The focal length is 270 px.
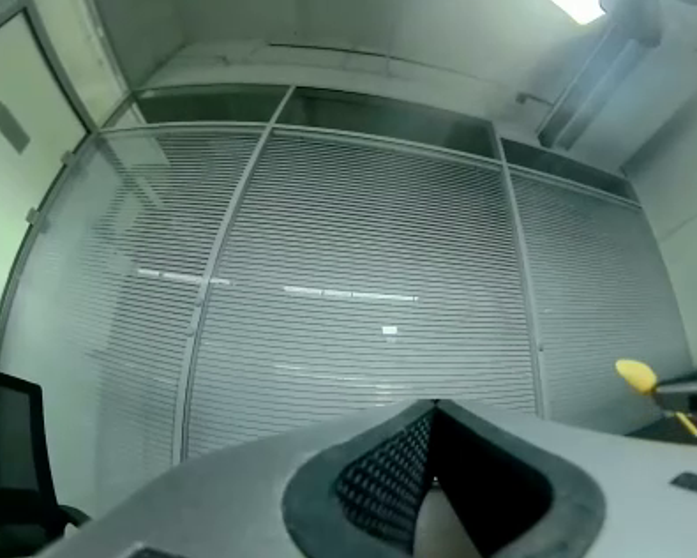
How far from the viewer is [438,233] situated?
1101 mm

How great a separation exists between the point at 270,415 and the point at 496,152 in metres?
1.70

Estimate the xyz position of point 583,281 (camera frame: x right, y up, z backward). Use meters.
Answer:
(1.151, -0.025, -0.987)

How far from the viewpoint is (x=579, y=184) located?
1216mm

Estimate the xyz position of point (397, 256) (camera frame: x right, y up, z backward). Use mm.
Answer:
(196, 89, -1061)

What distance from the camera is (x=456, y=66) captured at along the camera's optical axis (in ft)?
5.46

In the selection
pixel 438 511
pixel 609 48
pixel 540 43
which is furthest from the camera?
pixel 540 43

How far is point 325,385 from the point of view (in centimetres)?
88.7

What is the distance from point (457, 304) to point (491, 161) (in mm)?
892

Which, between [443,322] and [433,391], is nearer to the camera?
[433,391]

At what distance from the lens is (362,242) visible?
108.7 centimetres

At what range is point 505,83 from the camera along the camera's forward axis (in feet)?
5.39

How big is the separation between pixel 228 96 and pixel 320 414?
6.060 feet

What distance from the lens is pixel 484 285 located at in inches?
39.72

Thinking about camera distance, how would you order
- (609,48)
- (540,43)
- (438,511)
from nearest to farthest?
1. (438,511)
2. (609,48)
3. (540,43)

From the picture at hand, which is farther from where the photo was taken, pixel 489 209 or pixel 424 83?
pixel 424 83

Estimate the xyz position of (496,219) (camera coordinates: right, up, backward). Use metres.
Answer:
(0.708, 0.293, -1.135)

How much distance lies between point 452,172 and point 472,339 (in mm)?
869

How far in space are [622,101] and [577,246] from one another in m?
1.07

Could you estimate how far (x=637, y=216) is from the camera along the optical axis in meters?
1.15

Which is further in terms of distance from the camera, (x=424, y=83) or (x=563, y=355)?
(x=424, y=83)

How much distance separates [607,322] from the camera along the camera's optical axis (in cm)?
89.9

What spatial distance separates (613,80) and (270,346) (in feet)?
7.34
